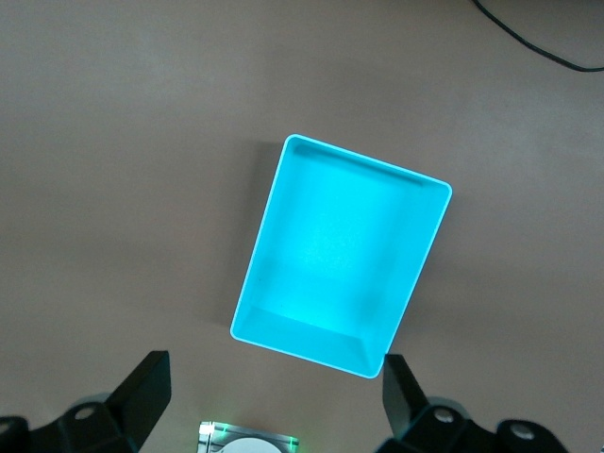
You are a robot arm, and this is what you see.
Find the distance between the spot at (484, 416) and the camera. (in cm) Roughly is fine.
69
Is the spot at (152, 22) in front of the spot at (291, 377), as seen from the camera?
yes
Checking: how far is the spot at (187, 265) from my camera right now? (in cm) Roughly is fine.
64
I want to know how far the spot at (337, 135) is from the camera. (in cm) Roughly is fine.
58
